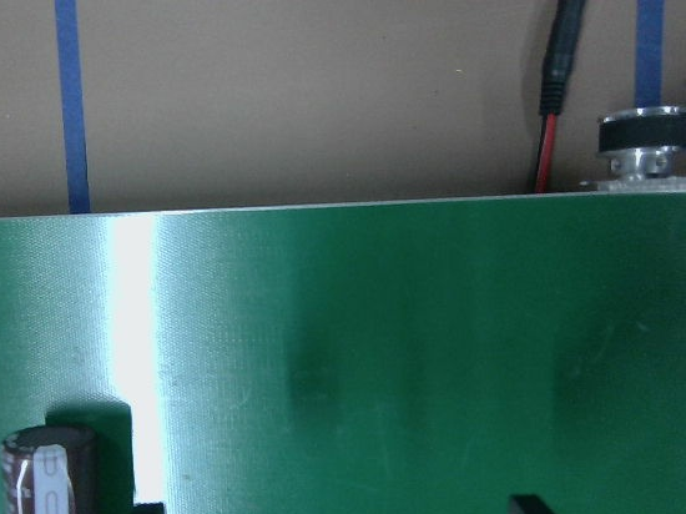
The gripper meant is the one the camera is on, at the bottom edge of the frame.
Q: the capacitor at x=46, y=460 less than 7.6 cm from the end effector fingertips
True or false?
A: false
